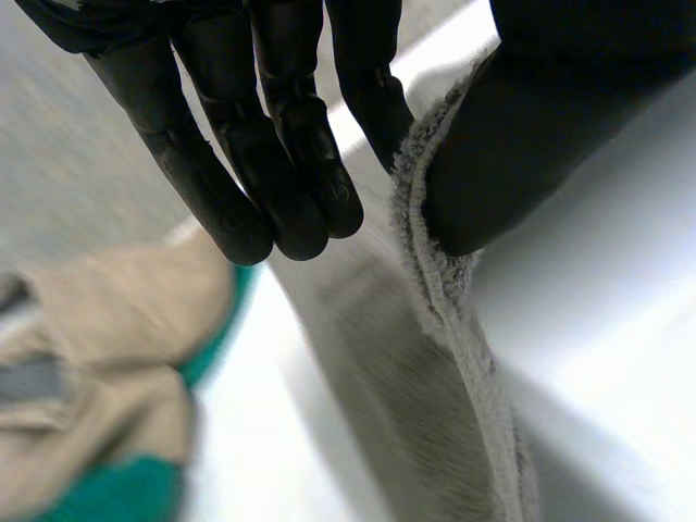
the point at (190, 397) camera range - 10.0 inches
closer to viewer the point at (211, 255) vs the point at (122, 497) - The point at (122, 497)
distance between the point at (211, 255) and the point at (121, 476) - 6.1 inches
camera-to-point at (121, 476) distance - 7.9 inches
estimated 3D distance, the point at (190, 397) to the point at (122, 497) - 2.6 inches
